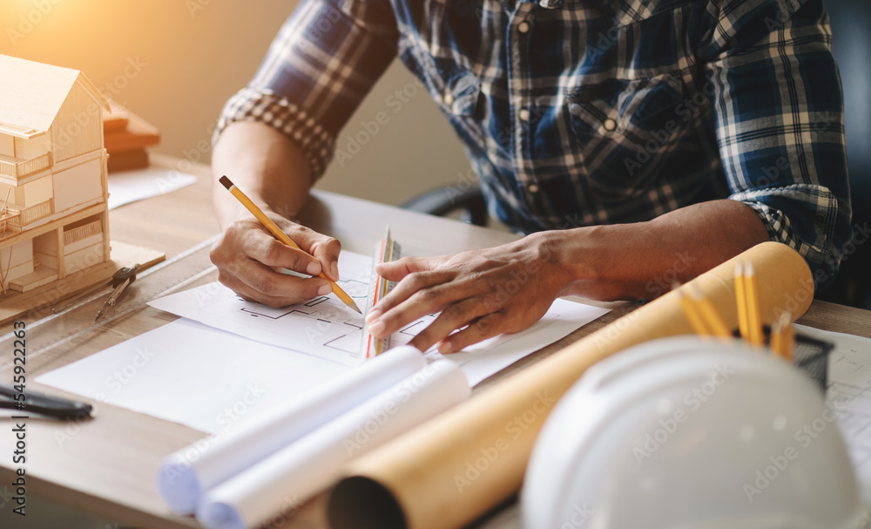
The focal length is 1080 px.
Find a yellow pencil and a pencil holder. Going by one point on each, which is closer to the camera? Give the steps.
Yellow pencil: at (280, 235), depth ~ 104.4 cm
Pencil holder: at (806, 356), depth ~ 80.7 cm
Depths: 80.7 < 104.4
Closer: pencil holder
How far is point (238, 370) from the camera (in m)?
0.907
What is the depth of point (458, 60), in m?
1.339
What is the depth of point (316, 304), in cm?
103.6
